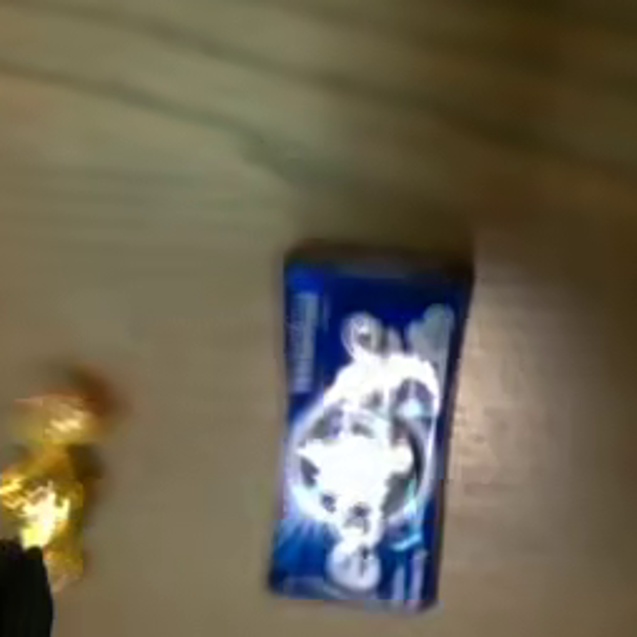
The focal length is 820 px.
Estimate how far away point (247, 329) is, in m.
0.201
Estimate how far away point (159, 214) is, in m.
0.195
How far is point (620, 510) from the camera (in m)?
0.209
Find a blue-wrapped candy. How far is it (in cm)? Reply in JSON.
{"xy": [369, 460], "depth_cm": 17.4}
